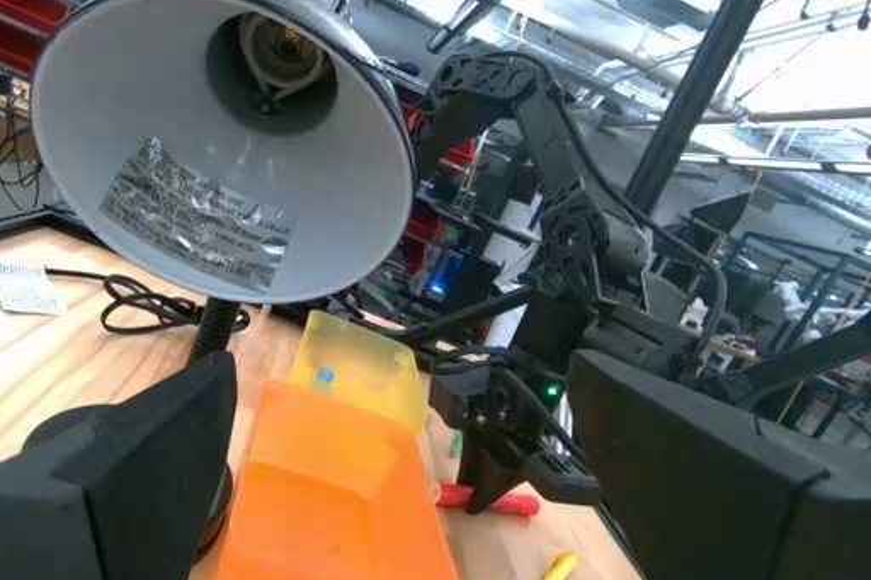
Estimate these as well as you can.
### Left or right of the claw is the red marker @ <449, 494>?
right

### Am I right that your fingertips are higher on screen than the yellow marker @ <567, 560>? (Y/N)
Y

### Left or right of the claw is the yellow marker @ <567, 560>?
right

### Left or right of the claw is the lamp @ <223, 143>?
left

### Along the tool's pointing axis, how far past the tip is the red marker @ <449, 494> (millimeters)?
294 millimeters

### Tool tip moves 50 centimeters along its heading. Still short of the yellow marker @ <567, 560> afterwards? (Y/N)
N

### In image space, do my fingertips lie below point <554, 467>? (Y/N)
N

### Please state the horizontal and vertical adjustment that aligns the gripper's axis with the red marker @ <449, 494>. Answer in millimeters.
69 millimeters right, then 282 millimeters down

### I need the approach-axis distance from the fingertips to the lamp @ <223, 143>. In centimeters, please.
17.1 centimeters

